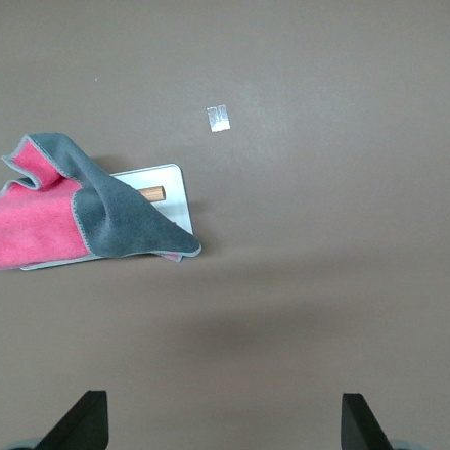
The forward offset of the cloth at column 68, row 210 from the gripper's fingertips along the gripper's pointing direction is 0.221 meters.
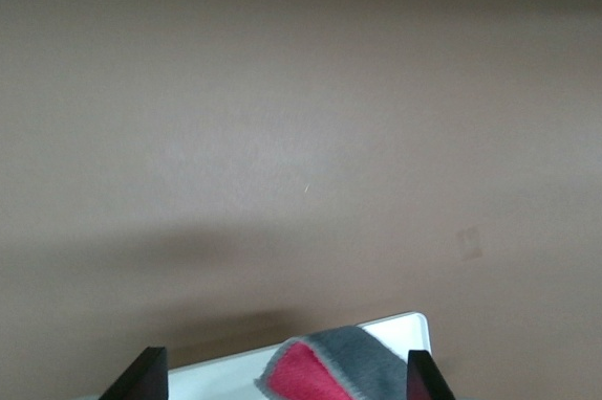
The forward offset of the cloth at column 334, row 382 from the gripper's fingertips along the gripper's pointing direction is 0.043 meters.
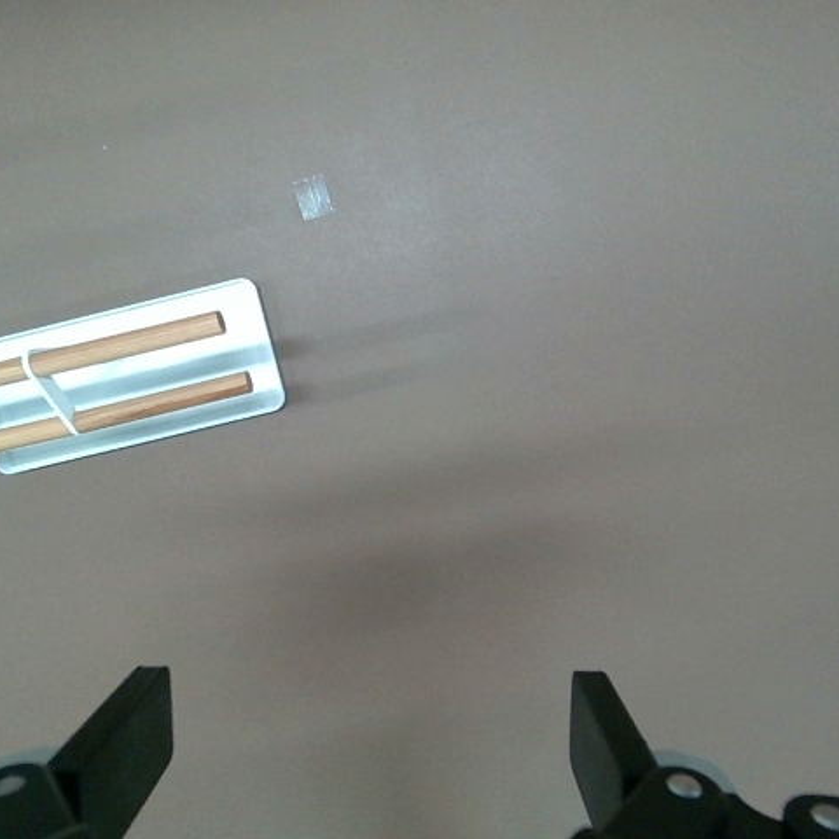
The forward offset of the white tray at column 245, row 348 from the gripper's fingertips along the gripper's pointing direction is 0.376 meters.
